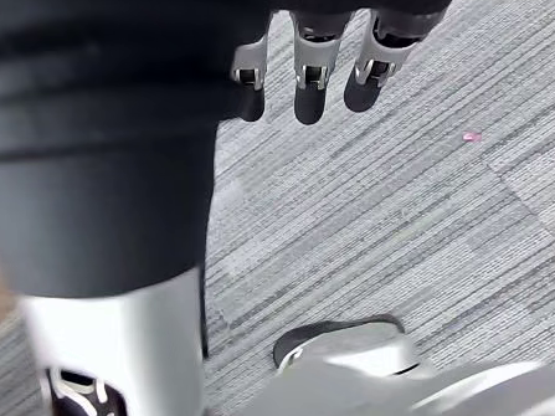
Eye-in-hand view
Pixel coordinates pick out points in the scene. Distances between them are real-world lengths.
Estimate the distance that separates point x=129, y=241 and point x=243, y=397. Tell me briefly.
The distance of point x=129, y=241 from point x=243, y=397 is about 0.604 m.
Point x=129, y=241: more than 0.08 m from the lens or not? (yes/no)
no
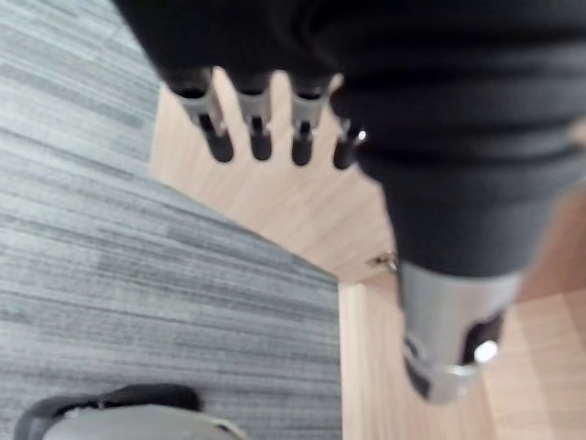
Estimate the distance that separates point x=115, y=296 and point x=274, y=246. Tell me briefly.
The distance of point x=115, y=296 from point x=274, y=246 is about 0.275 m.
Point x=168, y=396: more than 0.5 m from the lens or not? (yes/no)
no
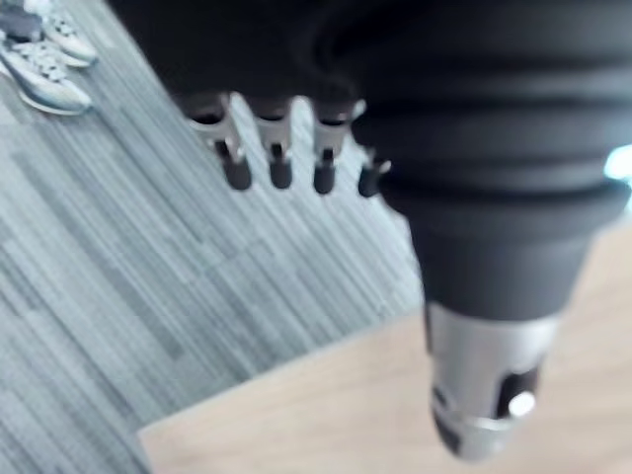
Estimate the distance that separates point x=39, y=141 and point x=228, y=402. Tell me briefly.
The distance of point x=39, y=141 from point x=228, y=402 is about 0.739 m.
Point x=39, y=141: more than 0.3 m from the lens or not? (yes/no)
yes
